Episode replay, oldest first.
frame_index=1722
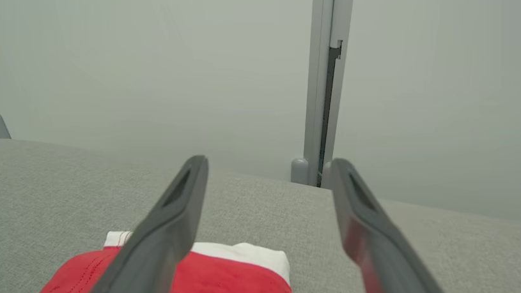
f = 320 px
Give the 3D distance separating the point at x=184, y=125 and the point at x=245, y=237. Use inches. 19.2
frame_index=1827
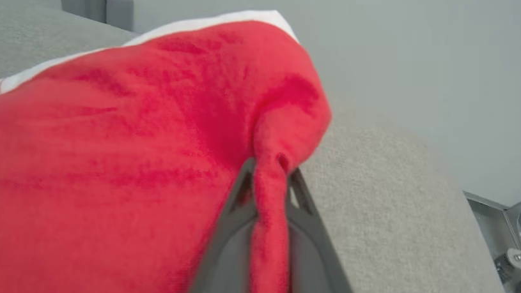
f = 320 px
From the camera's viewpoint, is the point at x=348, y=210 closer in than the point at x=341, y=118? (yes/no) yes
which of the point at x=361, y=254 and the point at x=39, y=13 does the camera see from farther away point at x=39, y=13
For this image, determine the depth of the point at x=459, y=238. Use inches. 8.2
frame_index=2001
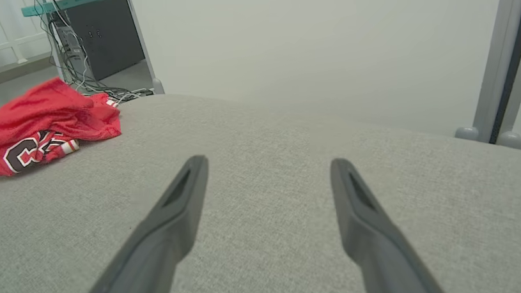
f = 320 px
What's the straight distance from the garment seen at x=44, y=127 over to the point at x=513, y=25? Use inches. 27.7
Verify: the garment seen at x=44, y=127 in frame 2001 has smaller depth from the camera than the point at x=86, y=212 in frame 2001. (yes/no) no
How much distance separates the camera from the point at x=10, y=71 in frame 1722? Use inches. 34.0
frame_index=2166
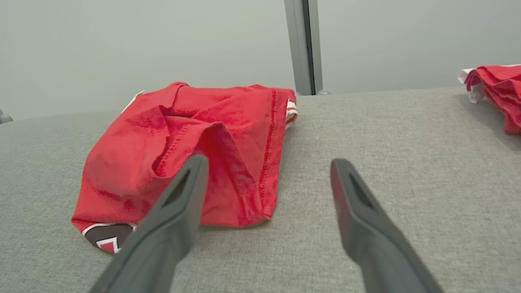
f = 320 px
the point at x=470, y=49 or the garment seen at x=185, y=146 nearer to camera garment seen at x=185, y=146
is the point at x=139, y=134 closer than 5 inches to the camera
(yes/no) no
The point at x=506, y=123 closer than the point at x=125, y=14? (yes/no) yes
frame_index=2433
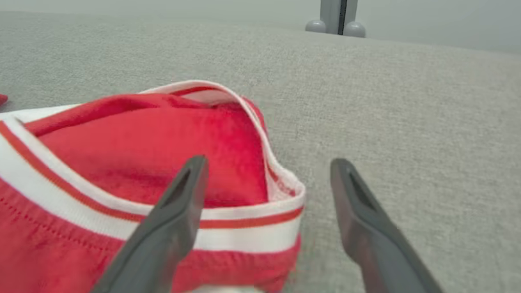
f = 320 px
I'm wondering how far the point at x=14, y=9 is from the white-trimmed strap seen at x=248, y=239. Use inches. 40.7
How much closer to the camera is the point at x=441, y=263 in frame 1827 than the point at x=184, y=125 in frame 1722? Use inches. 22.1
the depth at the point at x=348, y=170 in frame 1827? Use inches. 8.3
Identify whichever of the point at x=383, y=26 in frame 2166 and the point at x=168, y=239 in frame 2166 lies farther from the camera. point at x=383, y=26 in frame 2166
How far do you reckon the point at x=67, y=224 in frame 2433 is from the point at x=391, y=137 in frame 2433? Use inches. 6.6
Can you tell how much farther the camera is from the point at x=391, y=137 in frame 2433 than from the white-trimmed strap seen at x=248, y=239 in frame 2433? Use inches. 2.6
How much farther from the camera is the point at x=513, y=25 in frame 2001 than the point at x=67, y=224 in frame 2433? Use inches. 14.0
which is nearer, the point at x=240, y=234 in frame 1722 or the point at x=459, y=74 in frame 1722 point at x=240, y=234 in frame 1722
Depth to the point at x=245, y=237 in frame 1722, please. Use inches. 12.3
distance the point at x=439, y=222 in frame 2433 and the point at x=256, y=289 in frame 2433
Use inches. 3.6
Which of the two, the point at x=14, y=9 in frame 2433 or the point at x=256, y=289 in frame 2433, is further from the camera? point at x=14, y=9 in frame 2433
